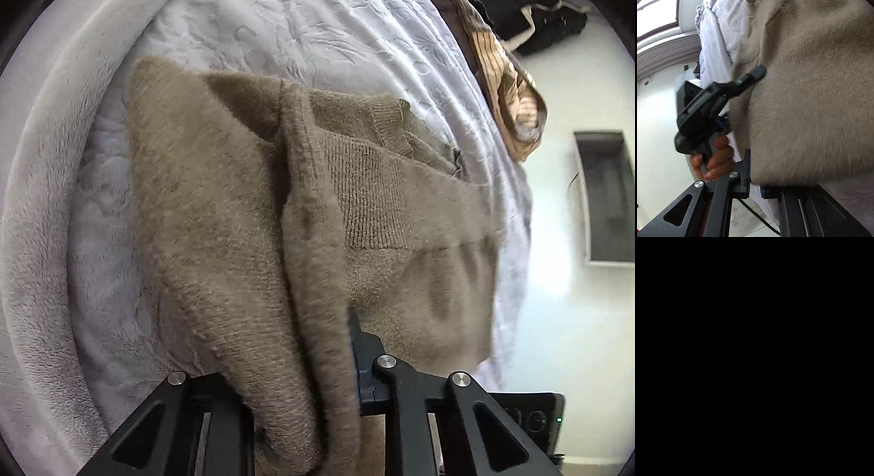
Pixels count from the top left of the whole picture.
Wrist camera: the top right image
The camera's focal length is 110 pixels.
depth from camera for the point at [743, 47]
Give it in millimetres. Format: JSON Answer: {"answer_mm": 194}
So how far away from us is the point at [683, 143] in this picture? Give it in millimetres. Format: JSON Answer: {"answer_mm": 139}
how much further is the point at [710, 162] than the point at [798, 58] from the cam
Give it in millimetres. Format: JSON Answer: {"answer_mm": 54}
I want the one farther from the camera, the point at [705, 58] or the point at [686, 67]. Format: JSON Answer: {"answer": "point at [686, 67]"}
